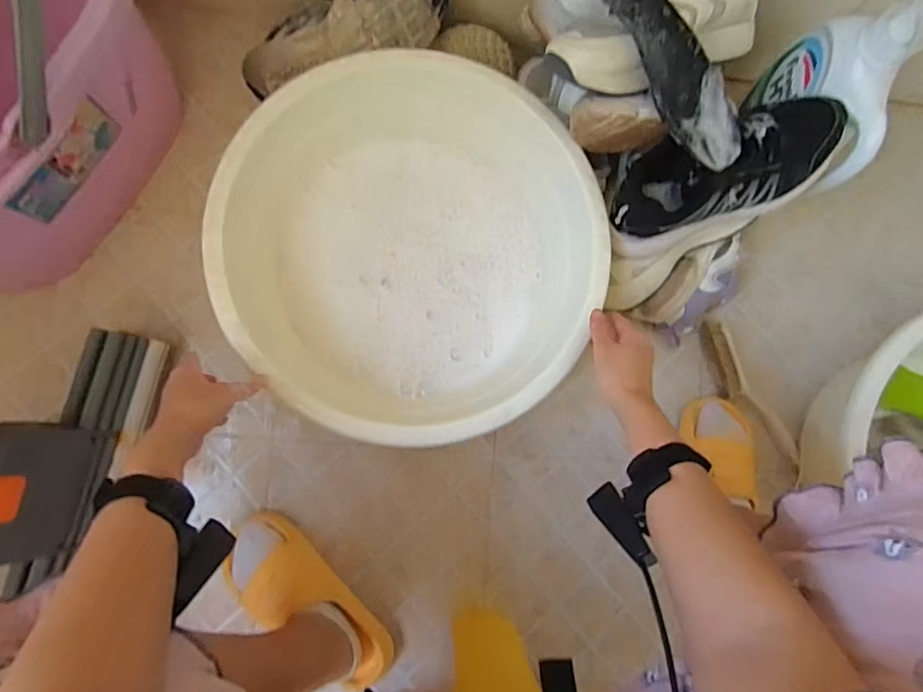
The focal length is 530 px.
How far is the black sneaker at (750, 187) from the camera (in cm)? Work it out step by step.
Opposite edges: (608, 209), (845, 133)
Physical span parallel to the image plane ~ 29.1 cm
Span in pixels = sqrt((845 - 608)**2 + (209 - 133)**2) = 249 px
Distance from the camera = focal length * physical span / span in pixels = 530 * 29.1 / 249 = 61.9 cm
